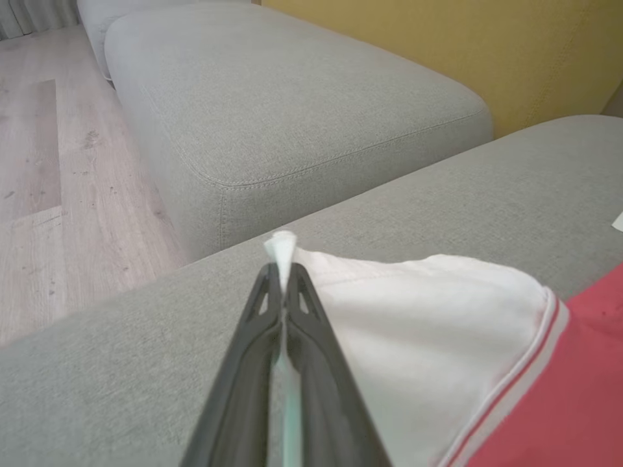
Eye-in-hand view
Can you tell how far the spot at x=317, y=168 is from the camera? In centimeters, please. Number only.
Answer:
42.6
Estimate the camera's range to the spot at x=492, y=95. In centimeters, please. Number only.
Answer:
62.9
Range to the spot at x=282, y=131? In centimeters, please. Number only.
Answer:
43.8
